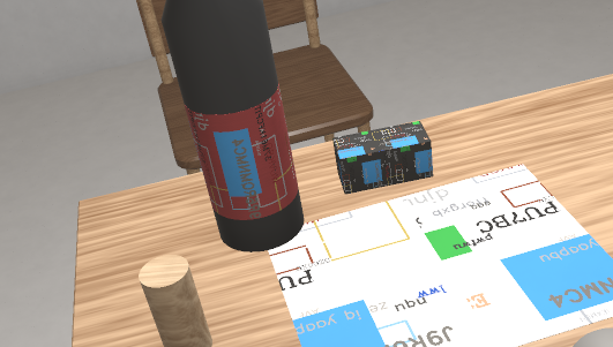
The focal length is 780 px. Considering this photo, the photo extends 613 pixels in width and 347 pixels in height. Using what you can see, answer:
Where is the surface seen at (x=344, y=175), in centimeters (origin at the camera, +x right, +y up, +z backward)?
(4.0, -0.2, -81.3)

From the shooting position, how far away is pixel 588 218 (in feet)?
2.405

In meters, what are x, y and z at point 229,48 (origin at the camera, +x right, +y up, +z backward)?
(-0.064, 0.103, -0.651)

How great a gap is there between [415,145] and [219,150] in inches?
8.46

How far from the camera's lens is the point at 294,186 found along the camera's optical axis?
2.503 feet

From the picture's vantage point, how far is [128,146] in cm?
265.9

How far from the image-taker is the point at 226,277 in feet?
2.432

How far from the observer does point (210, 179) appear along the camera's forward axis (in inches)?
28.98

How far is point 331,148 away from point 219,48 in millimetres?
288

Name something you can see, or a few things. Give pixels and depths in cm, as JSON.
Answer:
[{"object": "box", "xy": [383, 157], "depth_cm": 80.8}, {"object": "cylinder", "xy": [176, 308], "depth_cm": 62.0}]

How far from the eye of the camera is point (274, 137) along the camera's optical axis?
71.4 centimetres

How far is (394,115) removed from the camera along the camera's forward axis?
8.437 ft

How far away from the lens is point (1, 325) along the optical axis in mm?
1979
